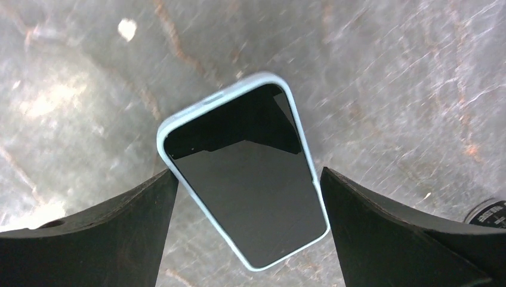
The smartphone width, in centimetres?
around 8.0 centimeters
